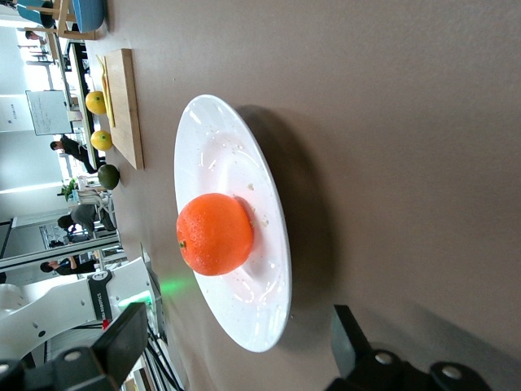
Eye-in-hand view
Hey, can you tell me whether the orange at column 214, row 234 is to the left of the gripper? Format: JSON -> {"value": true}
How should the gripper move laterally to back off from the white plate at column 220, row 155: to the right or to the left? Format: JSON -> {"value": "right"}
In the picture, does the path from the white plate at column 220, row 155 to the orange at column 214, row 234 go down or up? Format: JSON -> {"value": "down"}
